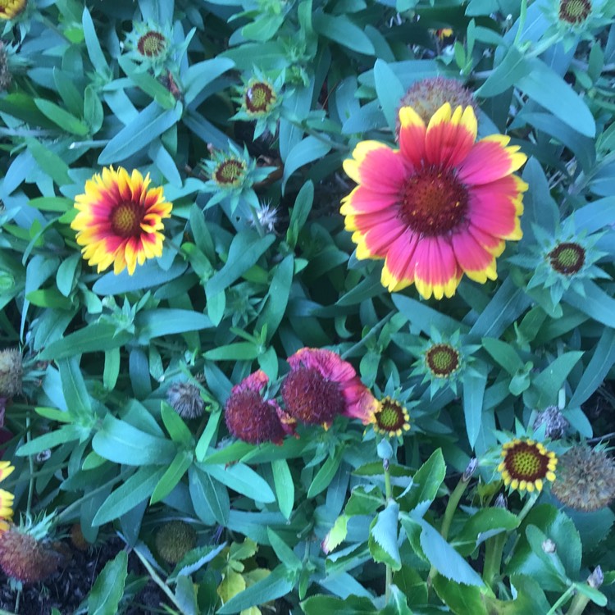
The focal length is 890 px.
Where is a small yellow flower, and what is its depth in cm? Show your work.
Position in the image: (526, 465)
Opposite edges: (503, 459), (554, 471)
Apparent size = sqrt((554 - 503)^2 + (471 - 459)^2) = 52 px
Real size: about 2.1 cm
Depth = focal length * real size / apparent size = 890 * 2.1 / 52 = 35.9 cm
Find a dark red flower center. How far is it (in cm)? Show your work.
Position in the image: (434, 201)
Opposite edges: (419, 232), (448, 169)
Apparent size = sqrt((448 - 419)^2 + (232 - 169)^2) = 69 px
Real size: about 2.7 cm
Depth = focal length * real size / apparent size = 890 * 2.7 / 69 = 34.8 cm
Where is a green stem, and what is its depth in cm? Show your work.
Position in the image: (389, 498)
Opposite edges: (387, 459), (387, 603)
Apparent size = 603 - 459 = 144 px
Real size: about 5.8 cm
Depth = focal length * real size / apparent size = 890 * 5.8 / 144 = 35.8 cm
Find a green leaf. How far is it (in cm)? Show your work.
Position in the image: (85, 342)
Opposite edges: (38, 354), (129, 333)
Apparent size = sqrt((129 - 38)^2 + (354 - 333)^2) = 93 px
Real size: about 4.3 cm
Depth = focal length * real size / apparent size = 890 * 4.3 / 93 = 41.2 cm
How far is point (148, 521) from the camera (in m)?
0.455
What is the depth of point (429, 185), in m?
0.350
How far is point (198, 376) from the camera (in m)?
0.425
